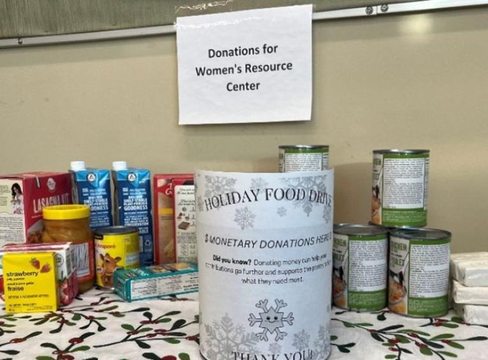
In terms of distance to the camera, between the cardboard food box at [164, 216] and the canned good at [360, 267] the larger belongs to the cardboard food box.
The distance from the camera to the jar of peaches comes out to 42 in.
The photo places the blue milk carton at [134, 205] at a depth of 45 in.
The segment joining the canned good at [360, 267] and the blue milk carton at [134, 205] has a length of 16 in.
